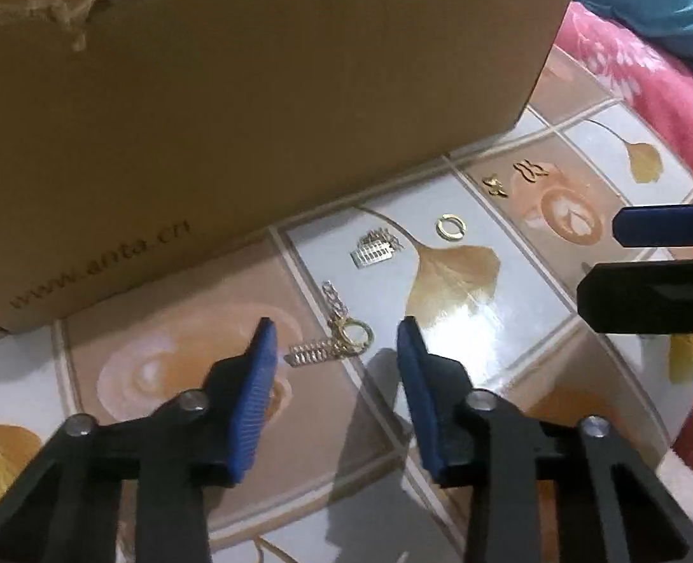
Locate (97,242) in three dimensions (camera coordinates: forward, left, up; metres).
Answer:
(0.107, 0.080, 0.010)

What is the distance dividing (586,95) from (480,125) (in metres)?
0.139

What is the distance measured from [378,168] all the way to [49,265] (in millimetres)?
139

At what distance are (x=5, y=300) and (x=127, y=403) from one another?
2.26 inches

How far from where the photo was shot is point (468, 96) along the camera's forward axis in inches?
6.29

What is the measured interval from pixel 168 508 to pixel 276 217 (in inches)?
4.76

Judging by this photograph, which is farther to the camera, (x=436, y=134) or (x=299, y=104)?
(x=436, y=134)

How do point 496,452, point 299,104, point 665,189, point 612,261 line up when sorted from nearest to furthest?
point 496,452
point 299,104
point 612,261
point 665,189

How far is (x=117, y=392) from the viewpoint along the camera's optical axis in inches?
4.53

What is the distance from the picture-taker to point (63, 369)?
0.376 feet

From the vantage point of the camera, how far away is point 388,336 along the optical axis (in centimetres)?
13.9

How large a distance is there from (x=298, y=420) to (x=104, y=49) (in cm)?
11.7

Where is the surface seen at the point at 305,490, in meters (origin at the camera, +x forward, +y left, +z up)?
(0.108, 0.012, -0.065)

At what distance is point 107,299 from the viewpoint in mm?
131

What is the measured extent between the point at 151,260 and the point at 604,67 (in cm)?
42.8

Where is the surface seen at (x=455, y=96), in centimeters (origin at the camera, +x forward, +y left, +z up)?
(15.4, -4.9, 8.1)

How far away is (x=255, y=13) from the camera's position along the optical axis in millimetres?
76

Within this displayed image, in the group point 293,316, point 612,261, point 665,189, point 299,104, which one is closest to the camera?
point 299,104

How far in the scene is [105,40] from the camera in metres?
0.060

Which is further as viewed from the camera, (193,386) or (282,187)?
(282,187)

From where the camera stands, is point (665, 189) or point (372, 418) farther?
point (665, 189)

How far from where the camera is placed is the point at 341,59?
4.12 inches

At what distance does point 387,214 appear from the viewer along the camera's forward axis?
16.7cm
